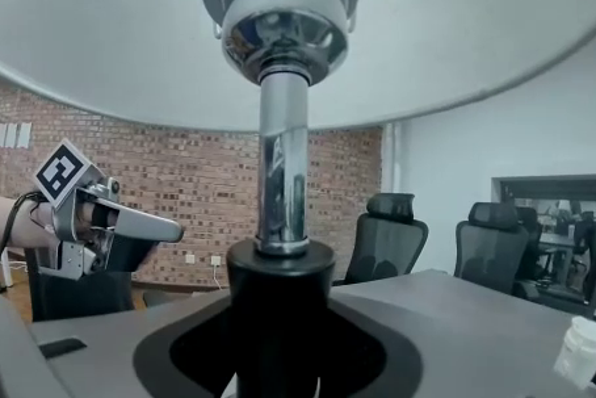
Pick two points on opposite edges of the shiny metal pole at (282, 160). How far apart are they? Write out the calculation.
Real size ~ 1.7 cm
Edges: (259, 160), (307, 161)
Apparent size = sqrt((307 - 259)**2 + (161 - 160)**2) = 48 px
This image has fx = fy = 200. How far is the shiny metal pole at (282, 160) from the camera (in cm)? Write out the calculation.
Depth = focal length * real size / apparent size = 200 * 1.7 / 48 = 7.1 cm
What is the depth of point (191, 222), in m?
1.792
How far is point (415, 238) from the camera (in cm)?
95.0
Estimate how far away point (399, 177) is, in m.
1.880
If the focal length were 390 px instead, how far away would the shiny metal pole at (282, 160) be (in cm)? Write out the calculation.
Depth = focal length * real size / apparent size = 390 * 1.7 / 48 = 13.8 cm
